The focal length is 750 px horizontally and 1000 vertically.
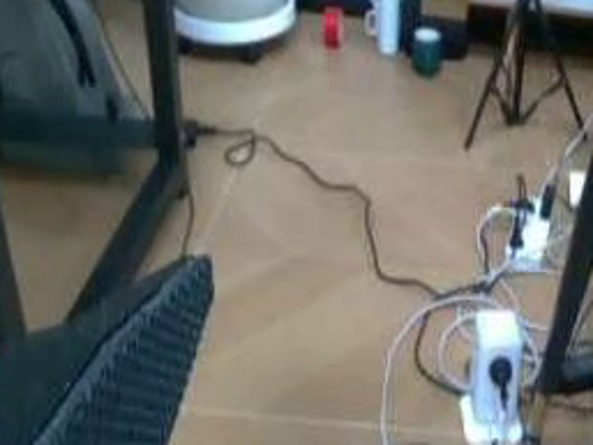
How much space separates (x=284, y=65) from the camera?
2378mm

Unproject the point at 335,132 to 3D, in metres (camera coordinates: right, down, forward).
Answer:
(0.116, -0.182, 2.050)

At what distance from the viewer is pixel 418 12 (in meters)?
2.399

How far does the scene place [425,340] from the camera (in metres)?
1.412

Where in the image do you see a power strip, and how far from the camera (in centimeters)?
[494,376], 116.1 centimeters

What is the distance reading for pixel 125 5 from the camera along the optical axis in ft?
8.990

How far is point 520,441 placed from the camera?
47.54 inches

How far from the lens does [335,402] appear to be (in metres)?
1.313

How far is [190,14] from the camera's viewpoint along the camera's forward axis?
7.718 ft

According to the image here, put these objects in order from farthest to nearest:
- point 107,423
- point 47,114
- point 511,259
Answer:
point 47,114 → point 511,259 → point 107,423

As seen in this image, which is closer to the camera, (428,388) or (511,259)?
(428,388)

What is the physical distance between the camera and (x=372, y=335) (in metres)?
1.437

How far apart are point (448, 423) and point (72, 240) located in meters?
0.885

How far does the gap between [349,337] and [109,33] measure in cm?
146.7

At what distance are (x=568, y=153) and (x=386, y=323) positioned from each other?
77.5cm

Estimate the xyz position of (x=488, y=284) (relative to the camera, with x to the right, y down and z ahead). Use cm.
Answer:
(40.5, 9.8, 152.6)

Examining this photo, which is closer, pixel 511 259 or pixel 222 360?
pixel 222 360

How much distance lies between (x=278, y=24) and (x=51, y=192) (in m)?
0.834
